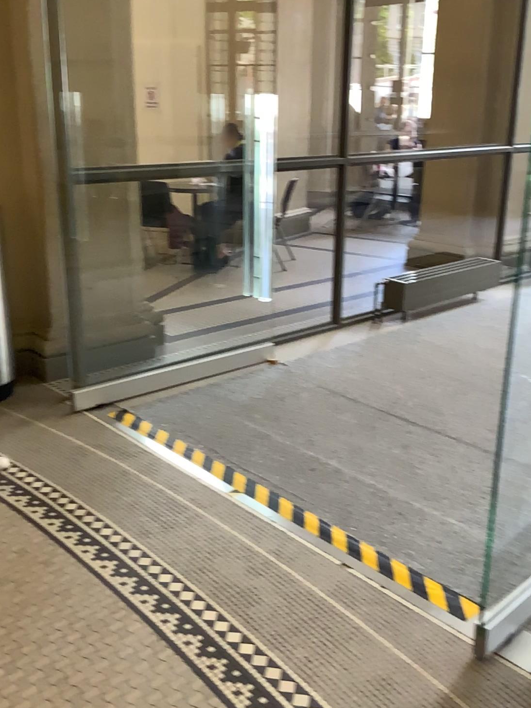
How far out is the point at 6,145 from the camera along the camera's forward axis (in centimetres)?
415

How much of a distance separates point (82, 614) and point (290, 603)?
643 millimetres

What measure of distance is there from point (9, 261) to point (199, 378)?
1235 mm

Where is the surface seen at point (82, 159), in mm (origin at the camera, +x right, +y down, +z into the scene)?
(-983, -1048, 4190)

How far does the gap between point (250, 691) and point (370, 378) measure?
2543mm

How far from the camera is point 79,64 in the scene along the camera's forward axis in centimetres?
408

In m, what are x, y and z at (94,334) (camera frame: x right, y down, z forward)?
(-1.01, -0.12, 4.61)

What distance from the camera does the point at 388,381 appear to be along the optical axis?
4381 mm

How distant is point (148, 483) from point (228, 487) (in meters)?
0.34

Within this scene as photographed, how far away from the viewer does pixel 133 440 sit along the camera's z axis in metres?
3.61

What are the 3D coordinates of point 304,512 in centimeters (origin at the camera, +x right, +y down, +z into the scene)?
(15, 61, 299)

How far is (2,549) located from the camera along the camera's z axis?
2.75 metres

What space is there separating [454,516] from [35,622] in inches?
61.4

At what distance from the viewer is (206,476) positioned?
3272 millimetres

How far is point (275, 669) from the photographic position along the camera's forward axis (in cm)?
218

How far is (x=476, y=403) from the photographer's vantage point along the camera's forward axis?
4.08m

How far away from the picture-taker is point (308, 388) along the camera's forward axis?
428 cm

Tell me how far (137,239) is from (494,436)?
97.8 inches
